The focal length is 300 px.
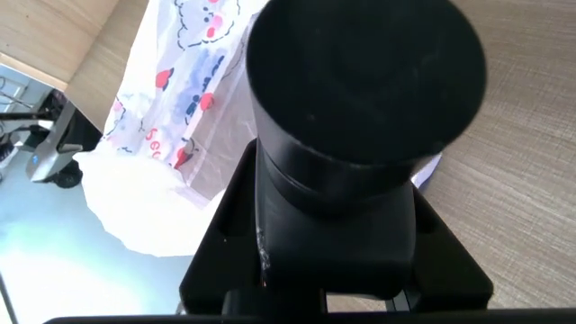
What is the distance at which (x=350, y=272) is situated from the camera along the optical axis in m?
0.066

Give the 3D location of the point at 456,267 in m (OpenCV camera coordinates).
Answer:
(0.044, 0.027, 0.074)

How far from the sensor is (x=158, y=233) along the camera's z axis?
287 mm

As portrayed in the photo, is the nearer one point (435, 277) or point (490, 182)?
point (435, 277)

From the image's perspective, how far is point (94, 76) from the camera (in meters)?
0.583

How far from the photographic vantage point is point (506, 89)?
0.783ft

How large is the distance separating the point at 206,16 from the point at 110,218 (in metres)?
0.258

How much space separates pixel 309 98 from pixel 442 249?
6.2cm

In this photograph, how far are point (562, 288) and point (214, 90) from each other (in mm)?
399

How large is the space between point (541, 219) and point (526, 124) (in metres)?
0.073

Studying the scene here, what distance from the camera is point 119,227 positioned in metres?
0.294

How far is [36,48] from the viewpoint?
0.577 m

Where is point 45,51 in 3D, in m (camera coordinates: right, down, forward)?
(-0.482, -0.218, 0.589)

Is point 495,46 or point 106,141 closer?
point 495,46

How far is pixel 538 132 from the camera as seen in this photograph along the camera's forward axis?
221 mm

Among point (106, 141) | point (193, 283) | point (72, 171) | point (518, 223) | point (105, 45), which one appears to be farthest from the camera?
point (72, 171)

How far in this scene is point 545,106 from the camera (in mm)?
223

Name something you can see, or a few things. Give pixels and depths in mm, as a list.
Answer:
- shopping bag (171, 107): 359 mm
